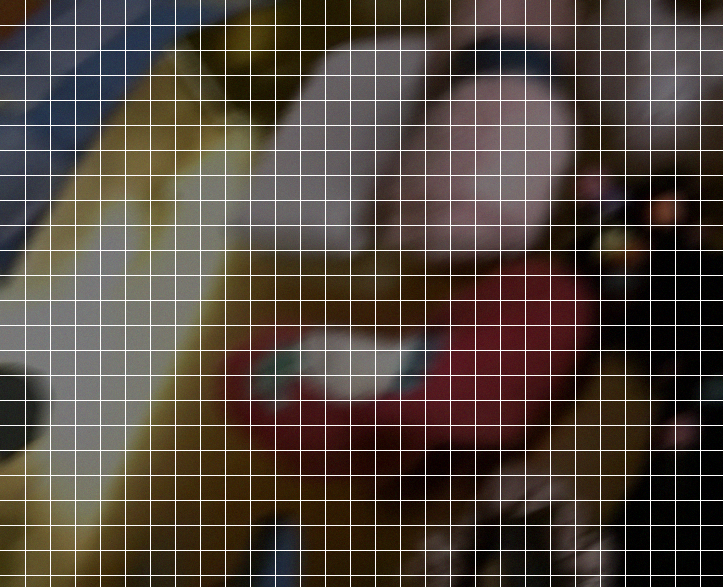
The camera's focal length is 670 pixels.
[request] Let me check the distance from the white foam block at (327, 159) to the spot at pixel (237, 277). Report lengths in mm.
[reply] ~58 millimetres
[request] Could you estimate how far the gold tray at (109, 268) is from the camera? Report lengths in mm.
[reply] It's roughly 283 millimetres from the lens.
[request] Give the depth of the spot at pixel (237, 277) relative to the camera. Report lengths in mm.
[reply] Somewhere near 256 millimetres.
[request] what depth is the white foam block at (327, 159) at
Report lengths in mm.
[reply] I'd estimate 236 millimetres.
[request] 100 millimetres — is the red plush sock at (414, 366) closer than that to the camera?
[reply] no
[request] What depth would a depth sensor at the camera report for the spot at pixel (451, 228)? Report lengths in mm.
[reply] I'd estimate 181 millimetres.
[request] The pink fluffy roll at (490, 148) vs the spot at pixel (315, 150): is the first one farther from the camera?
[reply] no
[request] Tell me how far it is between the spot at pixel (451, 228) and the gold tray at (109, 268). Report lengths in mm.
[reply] They're about 170 millimetres apart.
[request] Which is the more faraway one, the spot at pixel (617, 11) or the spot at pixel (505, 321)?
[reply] The spot at pixel (617, 11), I'd say.
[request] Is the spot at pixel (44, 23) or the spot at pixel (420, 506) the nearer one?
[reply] The spot at pixel (420, 506) is closer.
